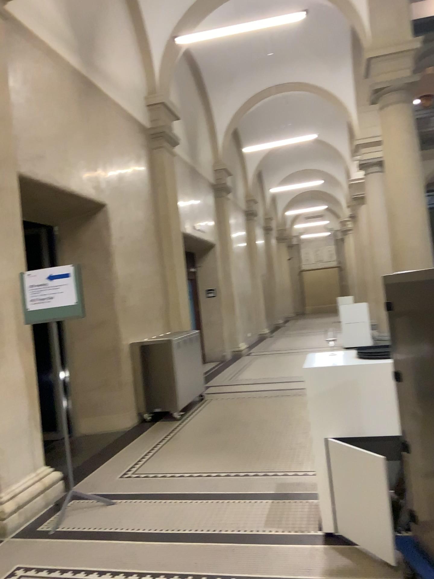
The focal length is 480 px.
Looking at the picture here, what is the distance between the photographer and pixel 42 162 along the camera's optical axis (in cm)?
450

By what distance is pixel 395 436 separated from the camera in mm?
2664

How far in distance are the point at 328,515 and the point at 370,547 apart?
33cm

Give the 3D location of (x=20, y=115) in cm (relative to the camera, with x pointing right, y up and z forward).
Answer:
(-178, 155, 434)

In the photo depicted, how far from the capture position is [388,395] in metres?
2.70

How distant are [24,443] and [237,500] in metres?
1.67

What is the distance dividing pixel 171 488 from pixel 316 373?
165 centimetres

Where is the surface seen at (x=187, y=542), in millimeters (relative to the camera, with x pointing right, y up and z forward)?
(-182, -1533, 2900)

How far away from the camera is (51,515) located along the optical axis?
135 inches

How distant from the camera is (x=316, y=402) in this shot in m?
2.80

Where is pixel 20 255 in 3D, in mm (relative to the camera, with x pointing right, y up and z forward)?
(-1580, 258, 3857)

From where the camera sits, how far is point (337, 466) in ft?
8.93

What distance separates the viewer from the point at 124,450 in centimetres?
481

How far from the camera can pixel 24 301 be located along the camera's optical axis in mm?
3734

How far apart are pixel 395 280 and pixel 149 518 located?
233 cm

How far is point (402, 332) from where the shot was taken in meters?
2.13

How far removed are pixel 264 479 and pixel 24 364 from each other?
2064 millimetres
